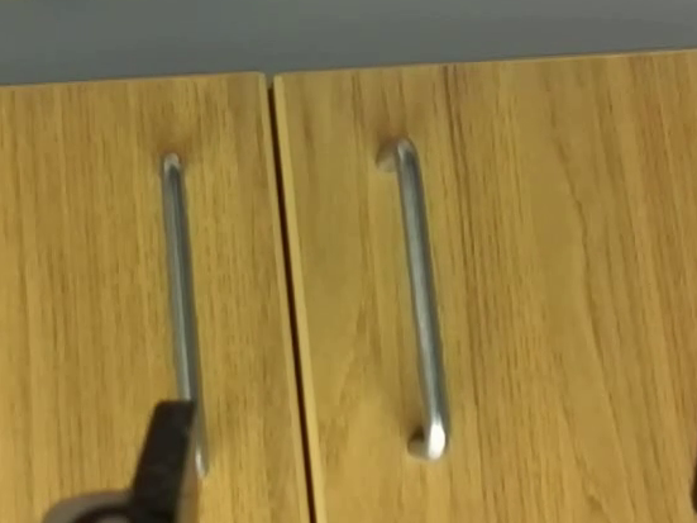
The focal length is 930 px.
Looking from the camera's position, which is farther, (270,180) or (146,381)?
(270,180)

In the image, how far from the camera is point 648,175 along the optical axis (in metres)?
0.35

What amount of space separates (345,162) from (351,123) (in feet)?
0.05

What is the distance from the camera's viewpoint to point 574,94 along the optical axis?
0.35 m

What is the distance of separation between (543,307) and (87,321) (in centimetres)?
16.0

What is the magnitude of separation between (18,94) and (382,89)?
0.13m

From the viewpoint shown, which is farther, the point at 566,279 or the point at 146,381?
the point at 566,279

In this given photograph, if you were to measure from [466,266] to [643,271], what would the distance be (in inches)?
2.56

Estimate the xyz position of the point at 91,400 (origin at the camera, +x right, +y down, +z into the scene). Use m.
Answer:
(-0.086, 0.047, 0.304)

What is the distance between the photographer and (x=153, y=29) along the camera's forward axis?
73.0cm

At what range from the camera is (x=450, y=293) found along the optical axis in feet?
1.09

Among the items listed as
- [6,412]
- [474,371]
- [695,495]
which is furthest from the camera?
[474,371]

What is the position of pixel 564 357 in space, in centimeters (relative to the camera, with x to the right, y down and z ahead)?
(7.6, 3.4, 33.4)

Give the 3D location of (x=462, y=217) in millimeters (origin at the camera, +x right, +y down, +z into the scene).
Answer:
(40, -15, 338)

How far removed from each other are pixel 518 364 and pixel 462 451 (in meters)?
0.04

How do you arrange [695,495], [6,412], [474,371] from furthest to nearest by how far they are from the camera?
[474,371]
[6,412]
[695,495]

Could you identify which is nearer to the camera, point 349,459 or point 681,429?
point 349,459

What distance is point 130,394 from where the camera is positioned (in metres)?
0.31

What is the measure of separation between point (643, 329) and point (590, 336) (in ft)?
0.07

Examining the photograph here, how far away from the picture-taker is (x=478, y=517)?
0.32 meters

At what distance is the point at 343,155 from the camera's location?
1.097ft

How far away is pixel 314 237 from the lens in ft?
1.07

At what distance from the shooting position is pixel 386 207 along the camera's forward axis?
334mm
